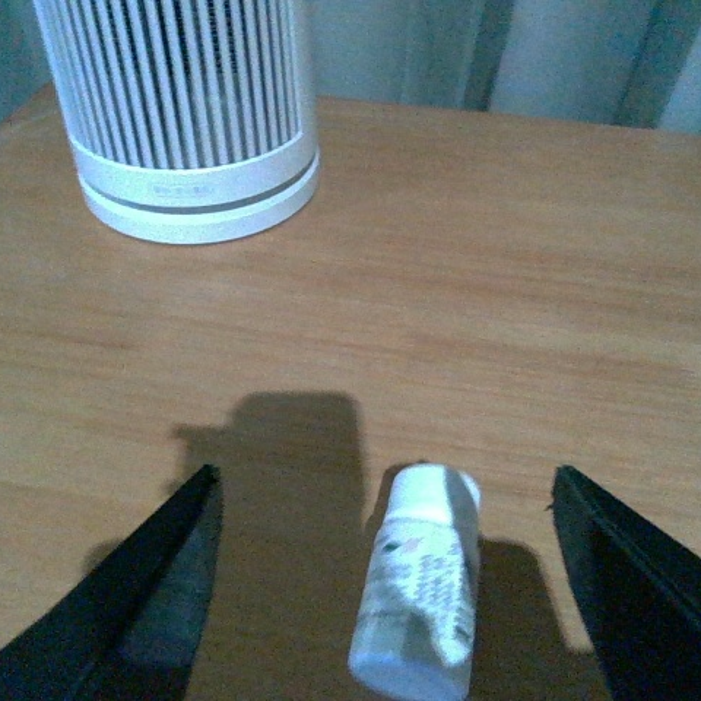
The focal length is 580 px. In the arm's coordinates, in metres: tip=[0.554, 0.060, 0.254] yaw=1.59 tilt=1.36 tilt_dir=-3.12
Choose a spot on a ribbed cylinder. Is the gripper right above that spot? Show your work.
Ribbed cylinder: pixel (183, 119)
Spot straight below the gripper: (369, 602)
Offset right in the picture ≈ -0.073 m
Offset up in the picture ≈ 0.182 m
Picture right, in the arm's axes = (cos(yaw), sin(yaw)) = (cos(1.59), sin(1.59)) = (-0.019, 1.000)
Picture up, in the arm's axes = (-sin(yaw), cos(yaw)) = (-1.000, -0.019)
Move = offset right · picture right + offset up · picture up = -0.073 · (-0.019, 1.000) + 0.182 · (-1.000, -0.019) = (-0.181, -0.076) m
Target = tip + move = (0.554, 0.060) + (-0.181, -0.076) = (0.373, -0.016) m
Length of the move = √((-0.181)² + (-0.076)²) = 0.196 m
Lined up (within 0.02 m)? 0.196 ≥ 0.02, so no
